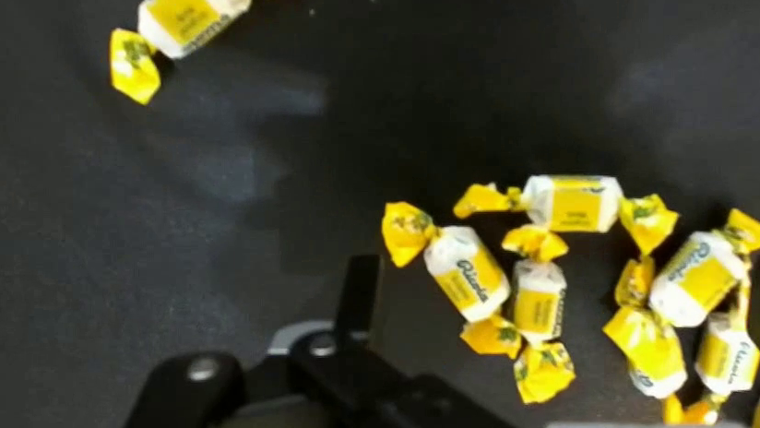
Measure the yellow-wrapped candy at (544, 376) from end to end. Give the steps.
Actual size ≈ 1.6 cm
Edge pixels: (538, 345), (550, 399)
Size in pixels = √((550 − 538)² + (399 − 345)²) = 55 px
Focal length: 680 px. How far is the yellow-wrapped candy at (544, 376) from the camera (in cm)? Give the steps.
Distance = focal length × actual size / size in pixels = 680 × 1.6 / 55 = 19.8 cm
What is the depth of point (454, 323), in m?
0.20
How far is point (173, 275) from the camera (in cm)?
19.5
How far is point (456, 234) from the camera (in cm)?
18.2
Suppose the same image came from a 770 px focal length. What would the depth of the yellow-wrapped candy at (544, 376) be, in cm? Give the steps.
Distance = focal length × actual size / size in pixels = 770 × 1.6 / 55 = 22.4 cm
